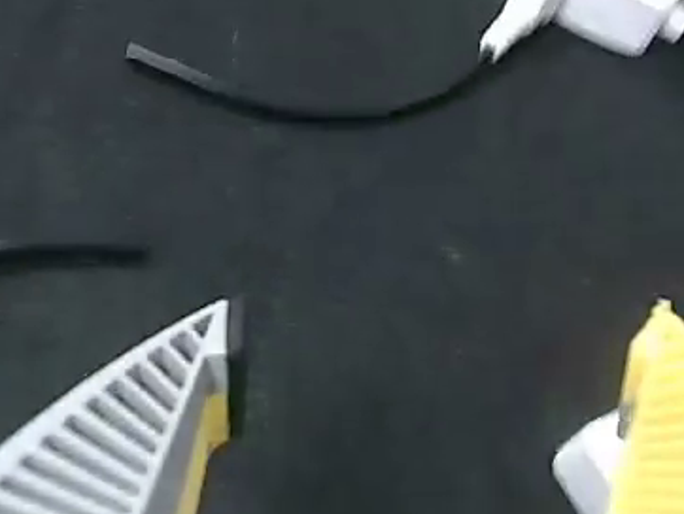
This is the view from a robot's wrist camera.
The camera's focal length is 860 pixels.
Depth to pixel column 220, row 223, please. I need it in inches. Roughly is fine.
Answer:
9in
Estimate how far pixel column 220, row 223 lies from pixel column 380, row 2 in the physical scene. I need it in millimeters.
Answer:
103mm
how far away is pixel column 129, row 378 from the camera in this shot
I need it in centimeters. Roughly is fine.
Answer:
11cm
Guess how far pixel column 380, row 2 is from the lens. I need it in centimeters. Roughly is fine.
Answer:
27cm
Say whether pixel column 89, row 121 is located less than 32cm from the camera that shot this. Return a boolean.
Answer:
true
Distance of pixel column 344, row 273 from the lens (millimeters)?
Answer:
220mm
